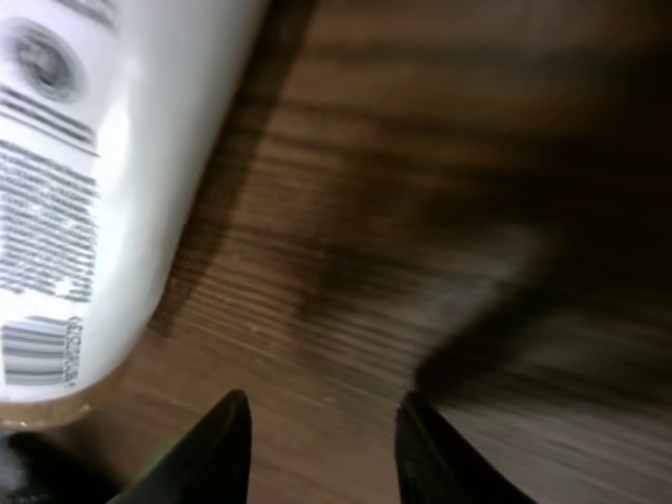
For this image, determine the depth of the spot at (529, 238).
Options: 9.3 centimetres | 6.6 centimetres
6.6 centimetres
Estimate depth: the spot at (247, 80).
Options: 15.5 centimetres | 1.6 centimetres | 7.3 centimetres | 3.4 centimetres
7.3 centimetres
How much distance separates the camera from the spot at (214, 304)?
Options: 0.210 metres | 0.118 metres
0.118 metres
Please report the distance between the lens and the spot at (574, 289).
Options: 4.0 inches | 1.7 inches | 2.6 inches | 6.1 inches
2.6 inches
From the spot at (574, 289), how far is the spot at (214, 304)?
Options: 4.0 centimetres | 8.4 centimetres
8.4 centimetres
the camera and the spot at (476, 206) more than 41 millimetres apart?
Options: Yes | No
Yes
